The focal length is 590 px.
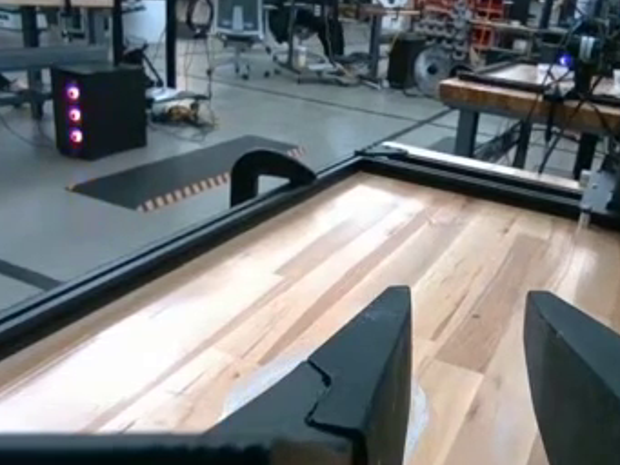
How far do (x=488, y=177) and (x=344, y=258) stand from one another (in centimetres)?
32.6

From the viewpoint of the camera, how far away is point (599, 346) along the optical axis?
0.246ft

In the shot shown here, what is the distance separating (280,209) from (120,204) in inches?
88.05

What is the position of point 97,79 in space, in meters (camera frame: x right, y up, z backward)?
(-1.066, 0.791, -3.248)

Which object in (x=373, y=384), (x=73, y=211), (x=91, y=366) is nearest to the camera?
(x=373, y=384)

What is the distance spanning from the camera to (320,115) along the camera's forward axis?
4.052 meters

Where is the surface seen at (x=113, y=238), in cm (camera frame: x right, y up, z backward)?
(-73.2, -2.3, -242.9)

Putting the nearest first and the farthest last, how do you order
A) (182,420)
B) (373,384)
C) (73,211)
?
(373,384), (182,420), (73,211)

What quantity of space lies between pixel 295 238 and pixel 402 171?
0.263 metres

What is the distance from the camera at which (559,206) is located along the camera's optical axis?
710 mm

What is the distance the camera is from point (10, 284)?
83.46 inches

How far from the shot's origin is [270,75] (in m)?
5.194

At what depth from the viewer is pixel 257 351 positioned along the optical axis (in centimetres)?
43.0

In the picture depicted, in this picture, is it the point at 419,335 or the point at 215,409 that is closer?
the point at 215,409

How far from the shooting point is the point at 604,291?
520mm

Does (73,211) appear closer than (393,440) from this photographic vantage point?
No

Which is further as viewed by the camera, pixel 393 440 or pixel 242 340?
pixel 242 340

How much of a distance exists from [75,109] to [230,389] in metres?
3.132

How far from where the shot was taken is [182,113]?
3.896m

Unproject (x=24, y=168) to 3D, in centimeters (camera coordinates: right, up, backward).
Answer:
(-136.4, 31.8, -316.4)

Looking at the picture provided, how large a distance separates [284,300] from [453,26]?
4.162m

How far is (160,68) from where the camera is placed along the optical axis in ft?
14.057

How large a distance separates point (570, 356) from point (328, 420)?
0.035 m
